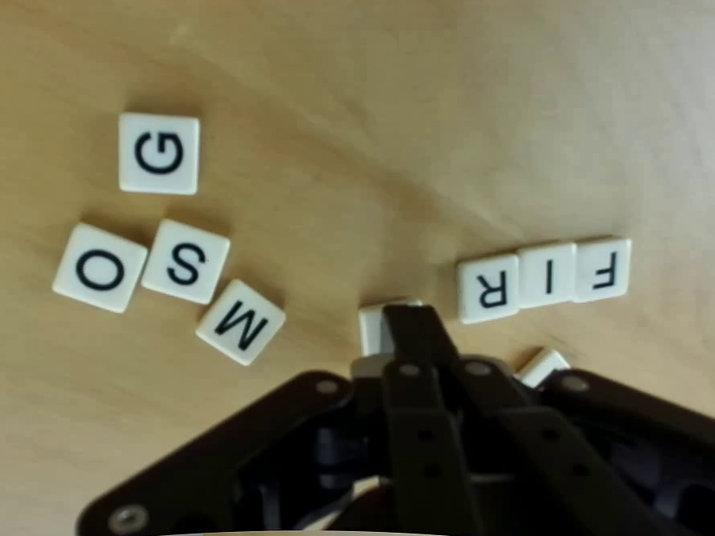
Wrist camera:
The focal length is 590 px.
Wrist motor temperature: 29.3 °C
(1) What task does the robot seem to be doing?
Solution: It seems to be moving letter tiles to arrange them into words.
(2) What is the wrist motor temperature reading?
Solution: 29.3 °C
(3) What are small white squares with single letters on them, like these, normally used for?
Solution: Spelling words in a game
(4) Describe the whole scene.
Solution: White tiles with black letters lie on a light wooden surface. G, O, S and M are spread out on the left, while R, I and F sit side by side in a row on the right. A dark gripper reaches in from the bottom and partly covers some other white pieces.
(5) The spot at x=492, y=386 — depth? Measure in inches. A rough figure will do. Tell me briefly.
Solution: The spot at x=492, y=386 lies at roughly 5 in from the camera.
